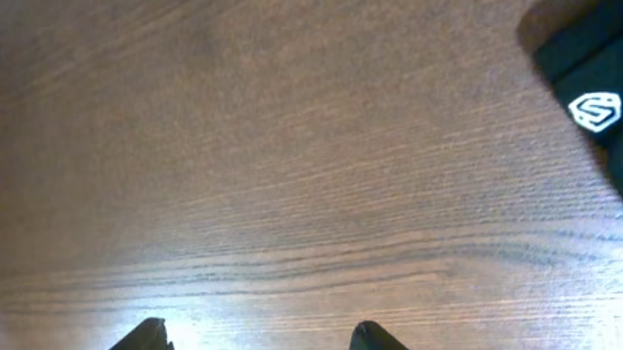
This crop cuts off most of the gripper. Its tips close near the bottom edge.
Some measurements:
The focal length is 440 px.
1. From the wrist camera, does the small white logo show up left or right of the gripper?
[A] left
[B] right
B
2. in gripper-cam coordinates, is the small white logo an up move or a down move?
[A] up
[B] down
A
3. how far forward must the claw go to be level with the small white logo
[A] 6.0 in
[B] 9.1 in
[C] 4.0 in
C
